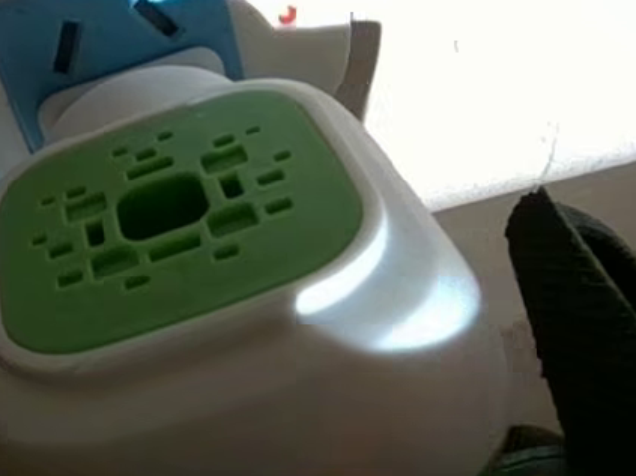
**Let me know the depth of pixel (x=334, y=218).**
8.9 centimeters

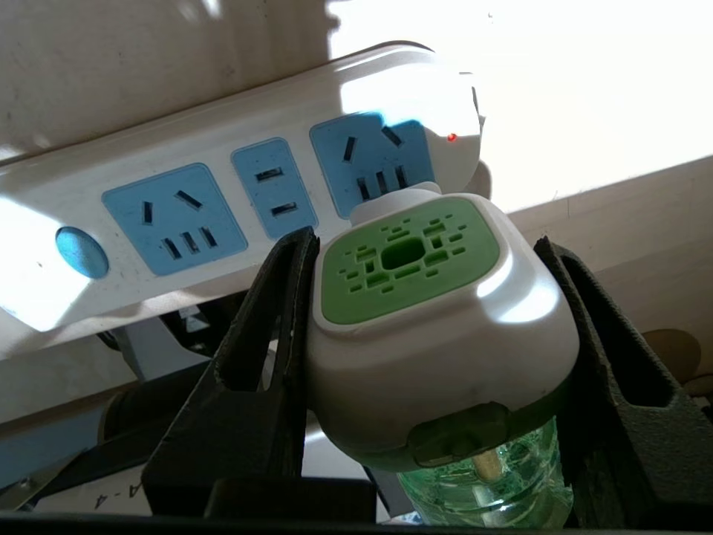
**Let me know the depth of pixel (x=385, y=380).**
7.9 centimeters

